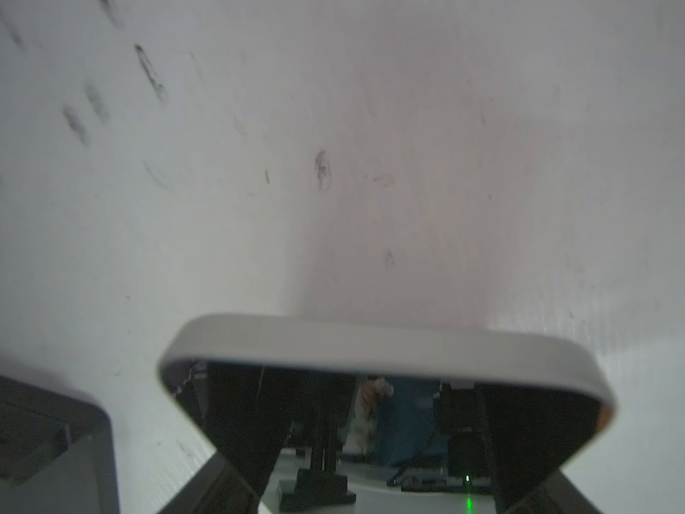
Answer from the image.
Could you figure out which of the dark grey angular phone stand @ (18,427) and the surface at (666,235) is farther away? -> Between the dark grey angular phone stand @ (18,427) and the surface at (666,235), the object deeper in the scene is the dark grey angular phone stand @ (18,427).
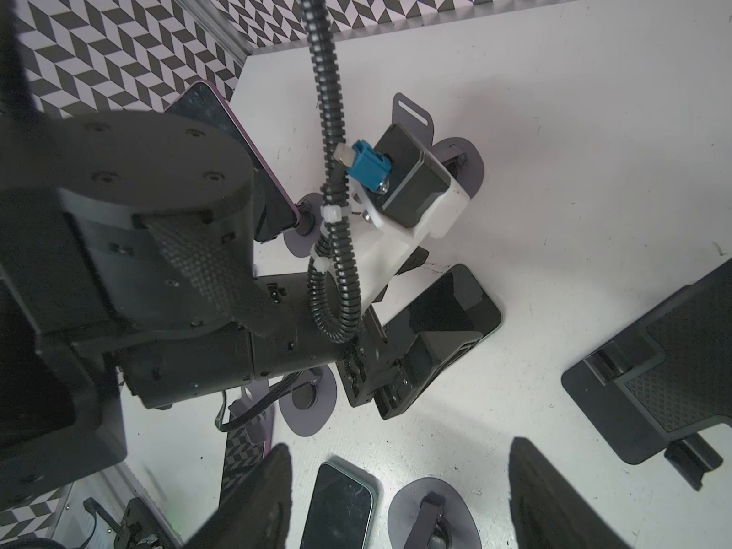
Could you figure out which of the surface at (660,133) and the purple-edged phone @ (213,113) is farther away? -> Between the surface at (660,133) and the purple-edged phone @ (213,113), the object deeper in the scene is the purple-edged phone @ (213,113).
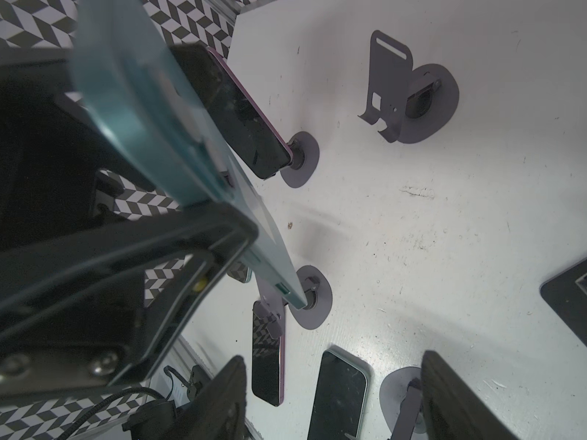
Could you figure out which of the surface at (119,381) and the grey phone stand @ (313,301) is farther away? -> Between the surface at (119,381) and the grey phone stand @ (313,301), the object deeper in the scene is the grey phone stand @ (313,301).
